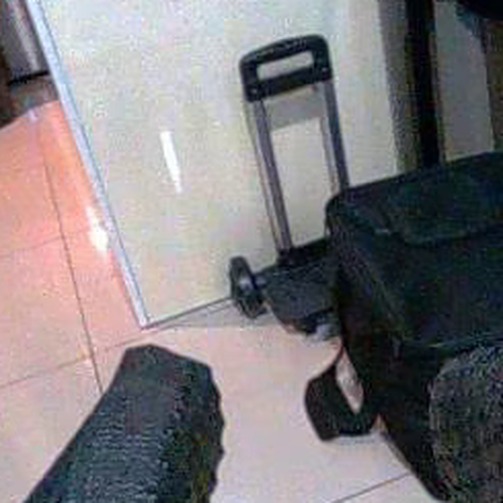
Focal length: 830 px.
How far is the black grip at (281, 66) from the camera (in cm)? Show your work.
Real size: about 13.8 cm
Endpoints: (243, 78), (328, 52)
Size in pixels = sqrt((328 - 243)^2 + (78 - 52)^2) = 89 px
Depth = focal length * real size / size in pixels = 830 * 13.8 / 89 = 128.7 cm
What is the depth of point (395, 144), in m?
1.415
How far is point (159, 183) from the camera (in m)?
1.335
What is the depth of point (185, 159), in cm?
132.8
